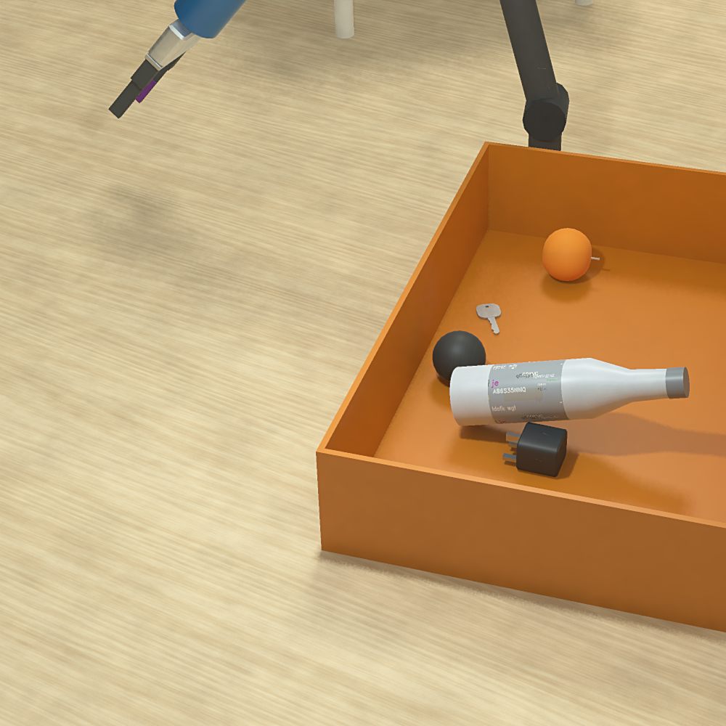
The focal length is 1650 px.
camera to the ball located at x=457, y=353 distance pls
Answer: 1.72 m
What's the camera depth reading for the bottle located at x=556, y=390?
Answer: 1.61 m
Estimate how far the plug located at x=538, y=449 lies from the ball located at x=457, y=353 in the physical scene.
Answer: 0.16 m
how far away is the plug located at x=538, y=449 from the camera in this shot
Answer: 1.61 m
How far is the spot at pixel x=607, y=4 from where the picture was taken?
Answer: 2.53 m
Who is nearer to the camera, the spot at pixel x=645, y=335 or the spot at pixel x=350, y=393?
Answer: the spot at pixel x=350, y=393
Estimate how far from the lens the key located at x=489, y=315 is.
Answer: 1.85 m
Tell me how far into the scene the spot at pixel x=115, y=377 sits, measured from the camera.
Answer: 1.79 m
